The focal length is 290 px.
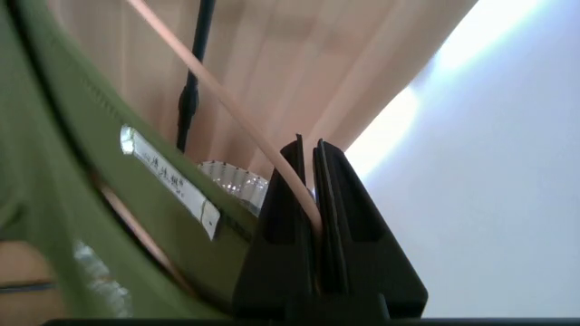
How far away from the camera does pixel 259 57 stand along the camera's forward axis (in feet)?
2.699

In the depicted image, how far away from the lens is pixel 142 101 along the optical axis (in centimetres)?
84.8

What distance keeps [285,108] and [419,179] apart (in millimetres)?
486

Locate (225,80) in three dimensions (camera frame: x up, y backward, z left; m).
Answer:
(0.241, -0.840, 0.187)

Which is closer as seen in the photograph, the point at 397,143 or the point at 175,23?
the point at 175,23

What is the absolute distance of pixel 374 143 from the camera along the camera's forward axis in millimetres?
984

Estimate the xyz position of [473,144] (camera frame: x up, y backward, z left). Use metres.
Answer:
(0.048, -0.733, -0.461)

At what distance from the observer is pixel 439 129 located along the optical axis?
802 millimetres

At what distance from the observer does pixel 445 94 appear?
787 mm

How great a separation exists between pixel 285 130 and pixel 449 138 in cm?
55.7

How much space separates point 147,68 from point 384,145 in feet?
2.405

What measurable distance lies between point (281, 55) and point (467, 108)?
0.516 meters

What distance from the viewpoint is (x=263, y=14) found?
0.719 meters

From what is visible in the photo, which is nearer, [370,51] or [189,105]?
[189,105]

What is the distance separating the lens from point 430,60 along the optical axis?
32.14 inches

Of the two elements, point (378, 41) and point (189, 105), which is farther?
point (378, 41)

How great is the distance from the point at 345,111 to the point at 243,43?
0.446m

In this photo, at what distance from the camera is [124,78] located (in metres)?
0.764

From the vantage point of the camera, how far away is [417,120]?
2.816 feet

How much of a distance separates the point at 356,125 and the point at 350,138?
6.8cm

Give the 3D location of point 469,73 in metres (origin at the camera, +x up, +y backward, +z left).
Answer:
(0.227, -0.732, -0.452)
